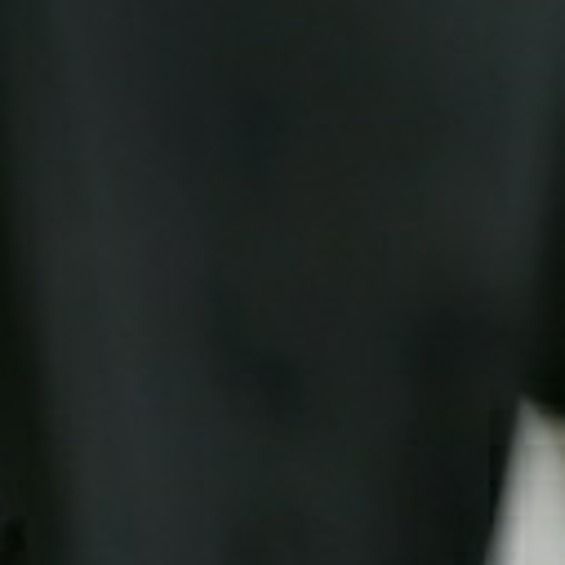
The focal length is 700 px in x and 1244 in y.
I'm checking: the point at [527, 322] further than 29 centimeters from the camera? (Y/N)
N

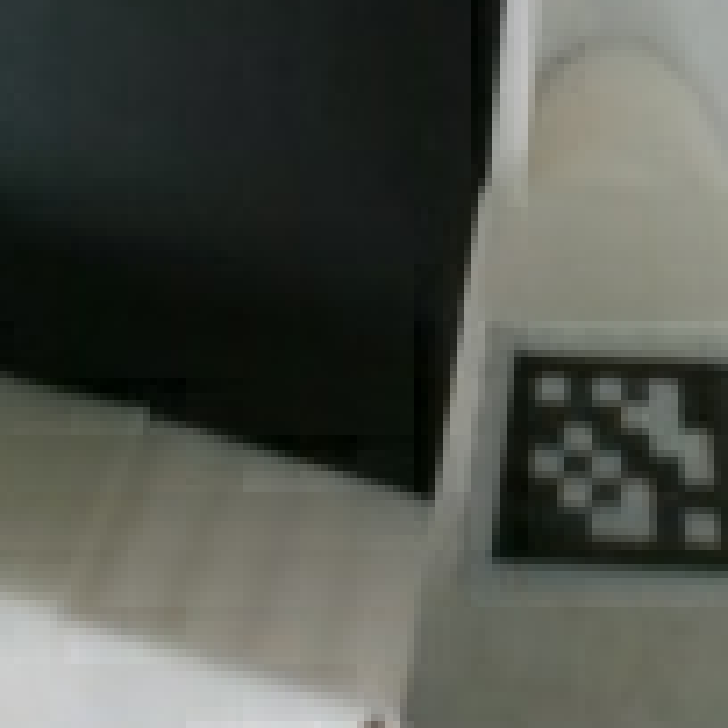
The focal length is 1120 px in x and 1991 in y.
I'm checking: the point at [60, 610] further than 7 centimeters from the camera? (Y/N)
Y

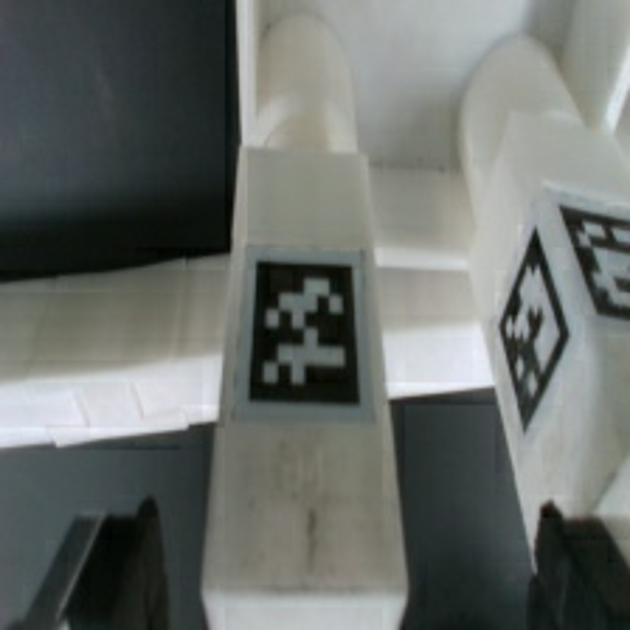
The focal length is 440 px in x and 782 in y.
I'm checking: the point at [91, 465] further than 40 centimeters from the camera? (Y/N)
N

